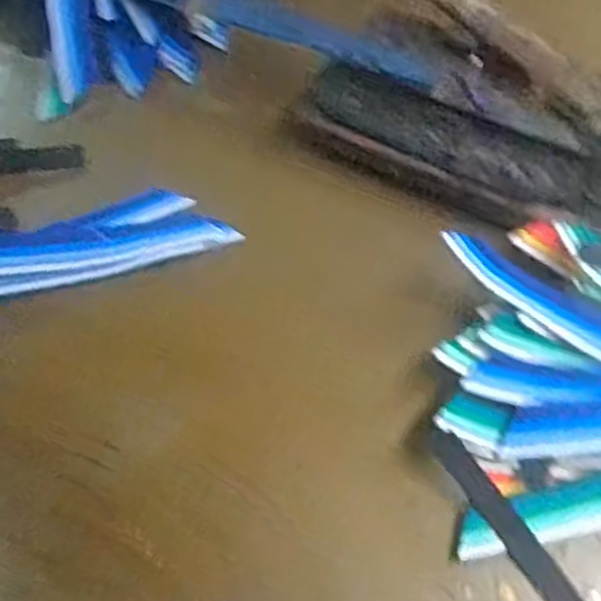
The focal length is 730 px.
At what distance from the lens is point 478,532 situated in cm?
42.7

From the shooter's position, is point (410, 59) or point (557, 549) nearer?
point (557, 549)

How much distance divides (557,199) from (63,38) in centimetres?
44.2

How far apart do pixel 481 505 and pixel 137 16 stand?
543mm

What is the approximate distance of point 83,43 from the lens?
2.295ft

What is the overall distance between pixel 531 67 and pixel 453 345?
0.250 meters

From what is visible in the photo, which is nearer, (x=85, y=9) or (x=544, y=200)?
(x=544, y=200)

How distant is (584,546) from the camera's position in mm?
430

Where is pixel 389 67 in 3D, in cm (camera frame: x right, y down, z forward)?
(6.8, -17.8, 62.8)

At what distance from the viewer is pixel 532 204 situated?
571mm

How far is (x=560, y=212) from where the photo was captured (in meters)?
0.569

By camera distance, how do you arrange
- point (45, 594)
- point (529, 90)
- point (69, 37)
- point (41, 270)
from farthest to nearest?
point (69, 37)
point (529, 90)
point (41, 270)
point (45, 594)

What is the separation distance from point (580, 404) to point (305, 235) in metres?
0.255

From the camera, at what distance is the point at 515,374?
476 mm

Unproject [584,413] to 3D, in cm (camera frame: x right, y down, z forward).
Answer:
(17.6, 7.3, 46.3)

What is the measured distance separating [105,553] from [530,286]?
12.79 inches

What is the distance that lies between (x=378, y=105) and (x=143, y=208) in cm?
20.3

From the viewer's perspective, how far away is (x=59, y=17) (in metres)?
0.688

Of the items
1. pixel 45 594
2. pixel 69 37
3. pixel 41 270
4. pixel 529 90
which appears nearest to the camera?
pixel 45 594

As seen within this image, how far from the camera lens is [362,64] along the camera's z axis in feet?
2.065

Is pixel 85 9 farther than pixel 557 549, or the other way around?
pixel 85 9

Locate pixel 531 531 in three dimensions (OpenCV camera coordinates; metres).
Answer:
(0.138, 0.139, 0.431)

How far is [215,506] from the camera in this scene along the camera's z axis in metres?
0.436
